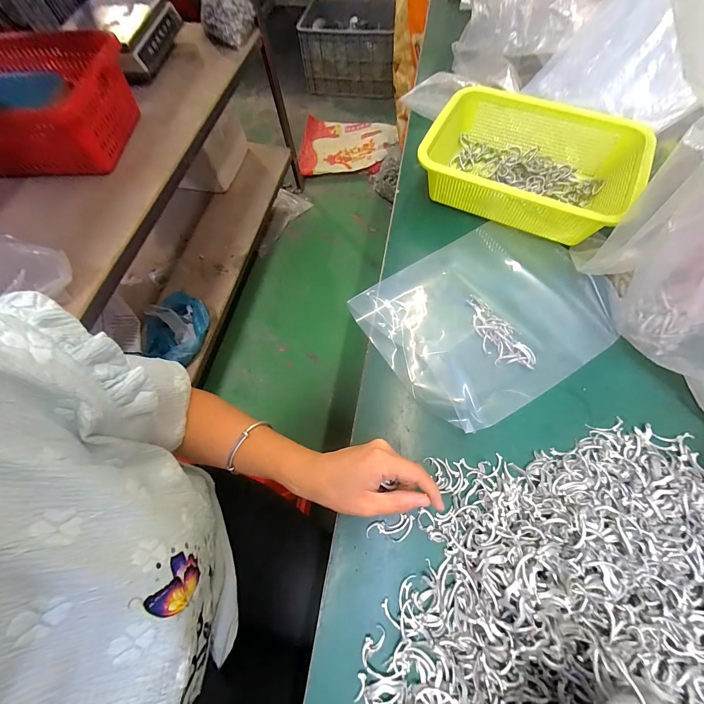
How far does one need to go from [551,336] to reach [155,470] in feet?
1.465

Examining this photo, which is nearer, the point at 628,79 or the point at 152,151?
the point at 628,79

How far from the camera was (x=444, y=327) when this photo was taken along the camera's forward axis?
1.240ft

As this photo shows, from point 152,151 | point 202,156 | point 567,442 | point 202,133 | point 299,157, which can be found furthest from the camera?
point 299,157

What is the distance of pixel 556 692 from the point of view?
240 millimetres

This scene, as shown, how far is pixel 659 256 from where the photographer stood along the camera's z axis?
313mm

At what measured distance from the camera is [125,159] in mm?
889

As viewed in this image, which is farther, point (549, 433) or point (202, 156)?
point (202, 156)

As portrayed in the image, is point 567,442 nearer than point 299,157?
Yes

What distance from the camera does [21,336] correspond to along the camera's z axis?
0.185m

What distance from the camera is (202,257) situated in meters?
1.112

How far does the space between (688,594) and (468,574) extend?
0.189 metres

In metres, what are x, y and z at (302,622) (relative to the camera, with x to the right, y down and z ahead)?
(-0.065, 0.354, 0.394)

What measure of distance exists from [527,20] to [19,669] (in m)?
0.817

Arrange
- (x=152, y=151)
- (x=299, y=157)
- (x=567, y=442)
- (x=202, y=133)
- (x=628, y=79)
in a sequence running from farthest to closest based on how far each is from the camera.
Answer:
(x=299, y=157), (x=152, y=151), (x=202, y=133), (x=628, y=79), (x=567, y=442)

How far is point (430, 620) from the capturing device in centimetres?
26.5

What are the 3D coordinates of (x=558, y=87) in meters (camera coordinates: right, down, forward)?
(0.305, -0.391, 0.445)

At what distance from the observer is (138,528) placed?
207mm

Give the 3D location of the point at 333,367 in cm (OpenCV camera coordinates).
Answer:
(-7.0, 5.7, 113.5)

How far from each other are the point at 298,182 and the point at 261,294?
0.634 m

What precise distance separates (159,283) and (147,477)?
104.2cm

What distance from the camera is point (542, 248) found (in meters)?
0.421

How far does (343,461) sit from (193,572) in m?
0.143
